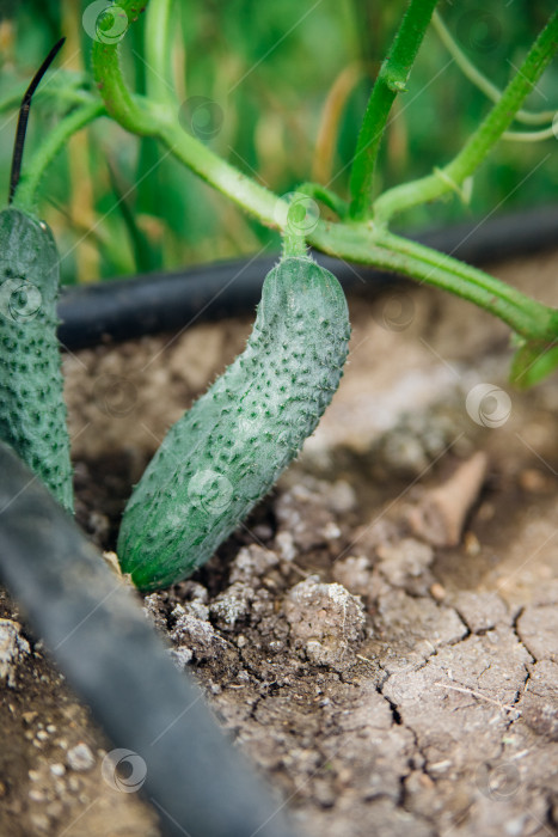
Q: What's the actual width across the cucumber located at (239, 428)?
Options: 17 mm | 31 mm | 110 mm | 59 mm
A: 31 mm
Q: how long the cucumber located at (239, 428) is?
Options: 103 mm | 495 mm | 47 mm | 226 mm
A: 103 mm
